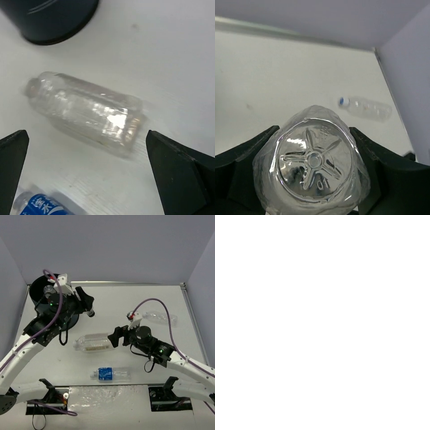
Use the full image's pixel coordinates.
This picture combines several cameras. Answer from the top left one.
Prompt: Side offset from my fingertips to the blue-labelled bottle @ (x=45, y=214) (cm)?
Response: 5.8 cm to the left or so.

